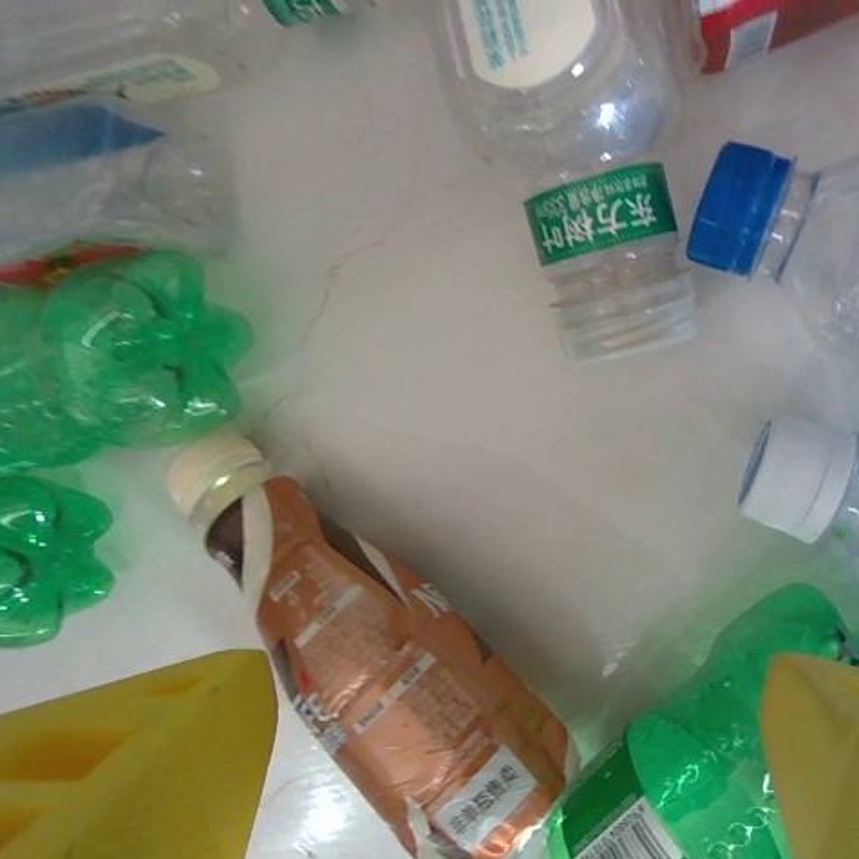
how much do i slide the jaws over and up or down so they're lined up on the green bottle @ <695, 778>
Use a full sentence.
Relative to where the gripper currently aims, the green bottle @ <695, 778> lies 4.7 cm right and 9.3 cm down.
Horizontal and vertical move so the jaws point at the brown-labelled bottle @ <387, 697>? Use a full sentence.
The horizontal and vertical correction to target the brown-labelled bottle @ <387, 697> is 3.7 cm left and 8.6 cm down.
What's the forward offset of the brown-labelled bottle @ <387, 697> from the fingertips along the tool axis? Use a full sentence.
Projected onto the approach axis, the distance from the fingertips to the brown-labelled bottle @ <387, 697> comes to 7.8 cm.
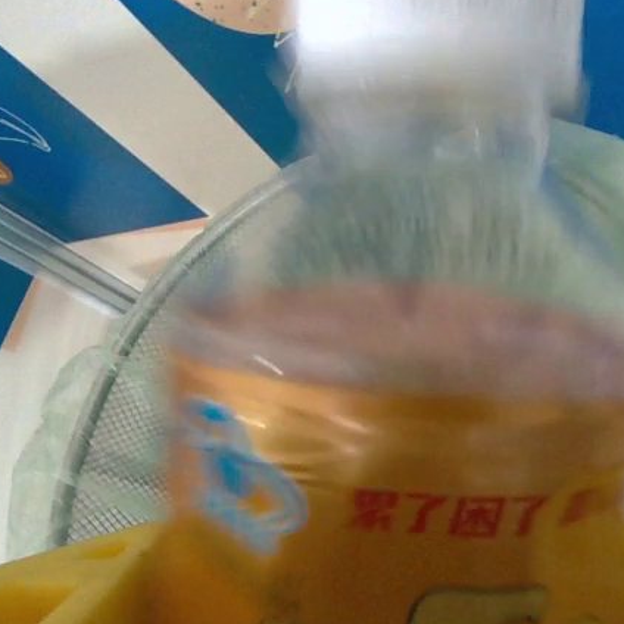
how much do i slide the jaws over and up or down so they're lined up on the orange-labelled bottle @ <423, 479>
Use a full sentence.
Relative to where the gripper currently aims, the orange-labelled bottle @ <423, 479> lies 0.4 cm right and 2.9 cm up.
